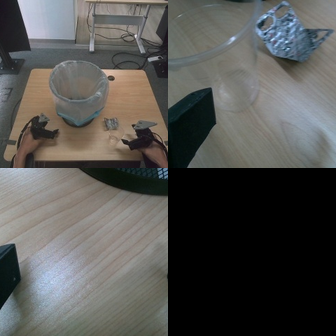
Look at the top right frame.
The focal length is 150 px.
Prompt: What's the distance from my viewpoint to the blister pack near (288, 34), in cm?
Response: 17.8 cm

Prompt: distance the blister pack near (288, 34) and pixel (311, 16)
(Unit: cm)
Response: 5.6 cm

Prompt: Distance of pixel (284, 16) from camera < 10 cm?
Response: no

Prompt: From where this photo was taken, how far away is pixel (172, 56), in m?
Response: 0.198 m

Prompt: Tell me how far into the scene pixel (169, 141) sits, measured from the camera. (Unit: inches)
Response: 2.4 in

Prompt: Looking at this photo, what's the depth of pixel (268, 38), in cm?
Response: 17.0 cm

